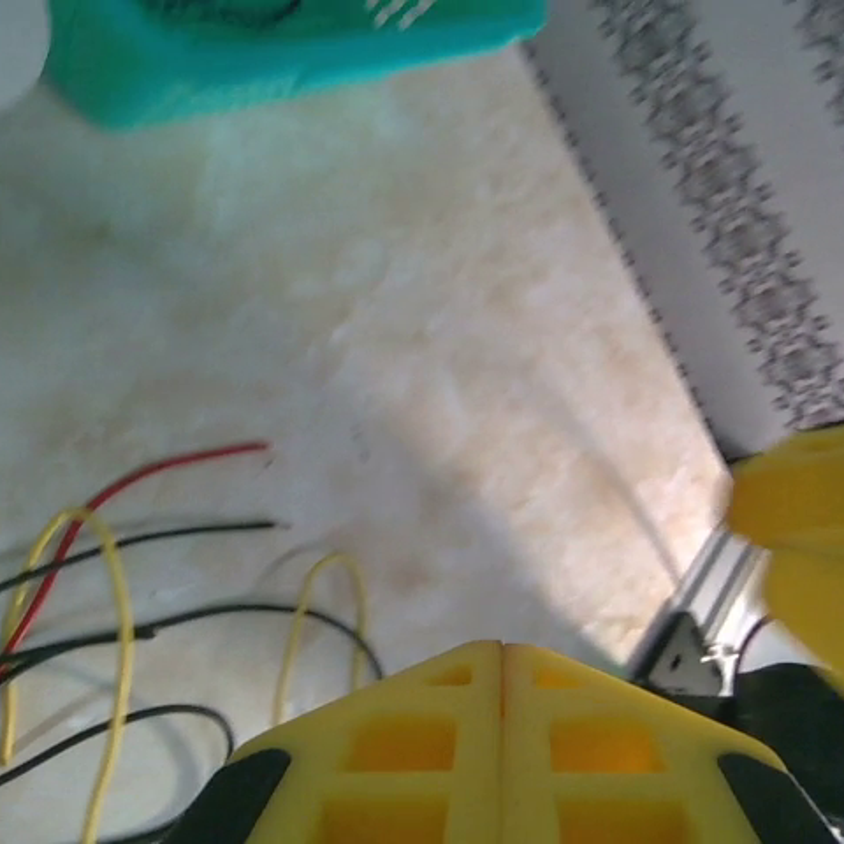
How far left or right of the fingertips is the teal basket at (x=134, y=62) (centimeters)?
11.4 centimetres left
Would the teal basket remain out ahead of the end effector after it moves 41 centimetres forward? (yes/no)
No
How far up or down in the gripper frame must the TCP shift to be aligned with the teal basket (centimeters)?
8.1 centimetres up
